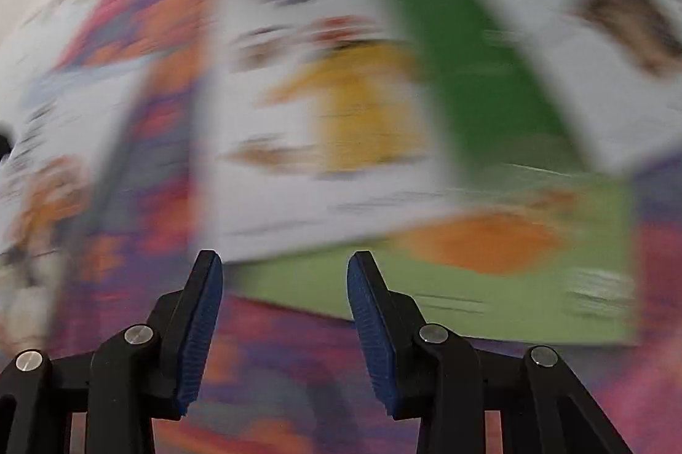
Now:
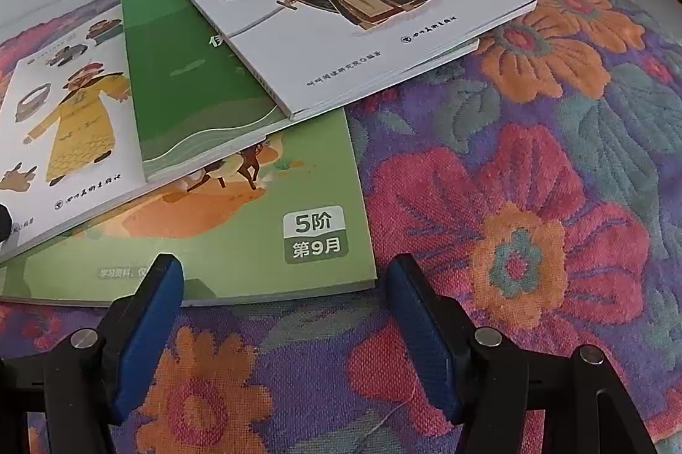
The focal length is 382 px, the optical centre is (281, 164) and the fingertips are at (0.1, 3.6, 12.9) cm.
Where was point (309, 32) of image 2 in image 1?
[598, 63]
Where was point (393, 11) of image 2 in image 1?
[663, 63]
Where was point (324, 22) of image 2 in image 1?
[609, 54]
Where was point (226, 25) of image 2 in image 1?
[507, 21]
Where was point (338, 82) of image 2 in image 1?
[635, 141]
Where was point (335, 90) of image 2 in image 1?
[633, 149]
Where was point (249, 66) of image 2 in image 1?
[543, 86]
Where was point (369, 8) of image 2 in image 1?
[646, 51]
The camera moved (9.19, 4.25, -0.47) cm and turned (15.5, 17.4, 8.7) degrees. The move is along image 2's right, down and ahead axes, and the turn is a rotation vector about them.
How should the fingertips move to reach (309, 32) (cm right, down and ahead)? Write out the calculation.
Match in image 1: (598, 63)
Lens distortion: too large to triangulate
Estimated depth: about 18.8 cm
Right of the camera: about 1.4 cm
Down from the camera: about -6.8 cm
Offset = (right, down, depth) - fingertips = (1.4, -6.8, 18.8) - (0.1, 3.6, 12.9) = (1.3, -10.4, 5.9) cm
Between the fingers? no
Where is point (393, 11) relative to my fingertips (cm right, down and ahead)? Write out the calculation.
Match in image 1: (663, 63)
Lens distortion: too large to triangulate
Estimated depth: about 18.5 cm
Right of the camera: about 6.0 cm
Down from the camera: about -8.1 cm
Offset = (right, down, depth) - fingertips = (6.0, -8.1, 18.5) - (0.1, 3.6, 12.9) = (5.9, -11.7, 5.6) cm
Between the fingers? no
